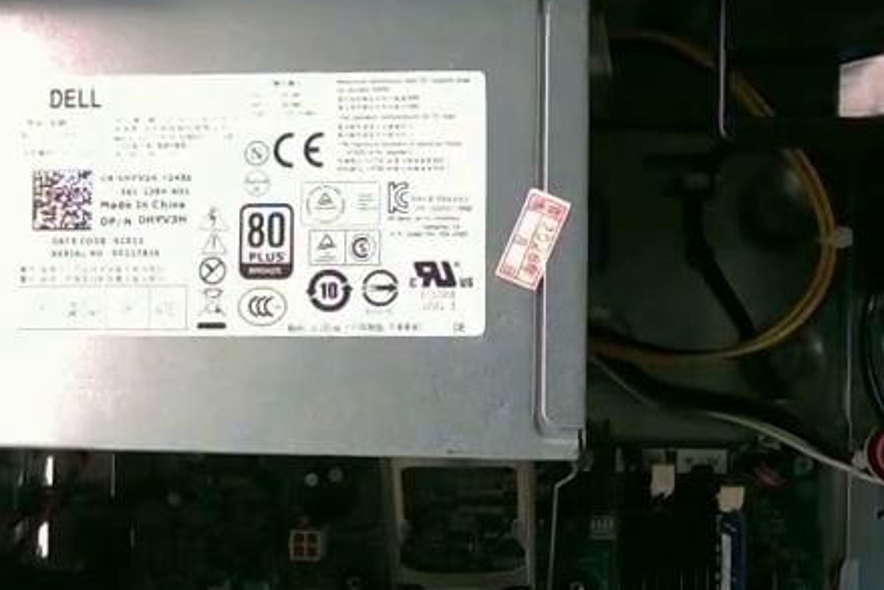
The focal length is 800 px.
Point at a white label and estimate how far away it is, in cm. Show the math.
Pixel: (264, 202)
Opposite edges: (15, 204), (484, 204)
Size in the image = 484 - 15 = 469 px
Real size ≈ 7.7 cm
Depth = focal length · real size / size in the image = 800 · 7.7 / 469 = 13.1 cm
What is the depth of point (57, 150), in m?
0.13
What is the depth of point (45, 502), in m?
0.24
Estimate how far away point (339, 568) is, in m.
0.27
